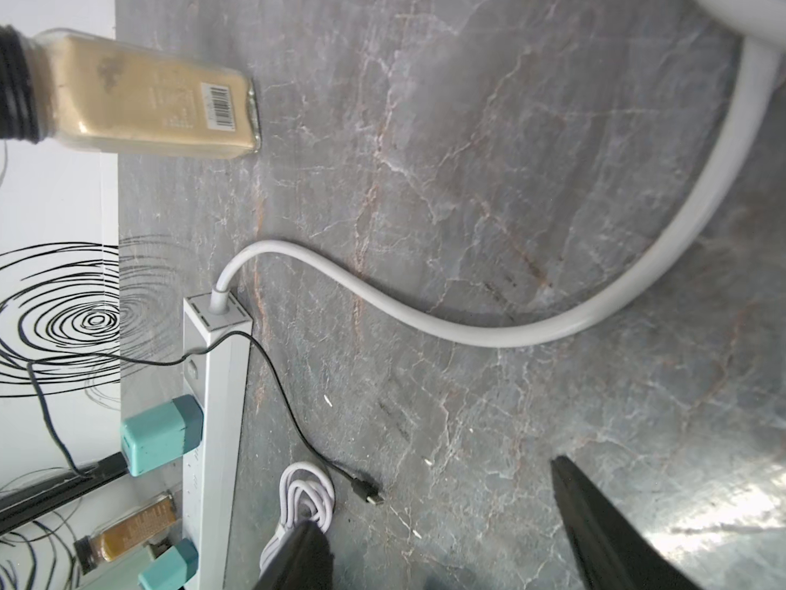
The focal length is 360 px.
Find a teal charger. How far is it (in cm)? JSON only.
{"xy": [162, 433], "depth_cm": 29.3}
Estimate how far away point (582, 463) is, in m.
0.15
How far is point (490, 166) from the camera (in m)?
0.15
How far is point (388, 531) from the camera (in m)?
0.23
